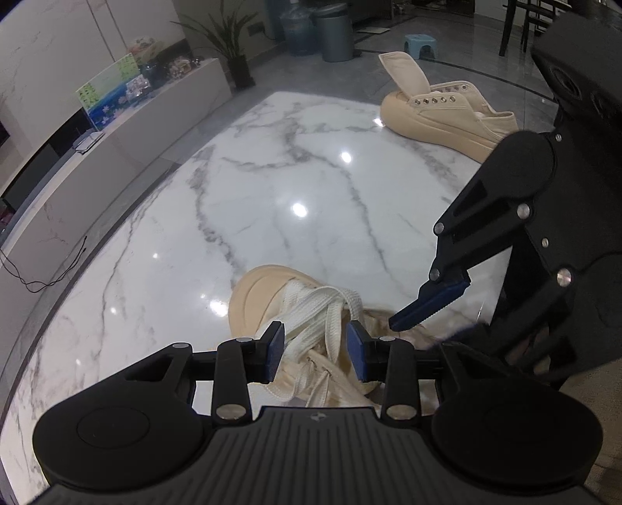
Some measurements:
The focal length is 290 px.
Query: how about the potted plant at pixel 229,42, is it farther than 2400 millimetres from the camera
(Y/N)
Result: N
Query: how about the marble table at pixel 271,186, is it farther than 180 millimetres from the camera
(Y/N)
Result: Y
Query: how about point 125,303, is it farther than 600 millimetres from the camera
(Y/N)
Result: N
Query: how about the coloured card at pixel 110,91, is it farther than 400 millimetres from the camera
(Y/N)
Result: Y
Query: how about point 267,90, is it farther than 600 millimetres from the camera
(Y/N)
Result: Y
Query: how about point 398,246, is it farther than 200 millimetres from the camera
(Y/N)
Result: Y
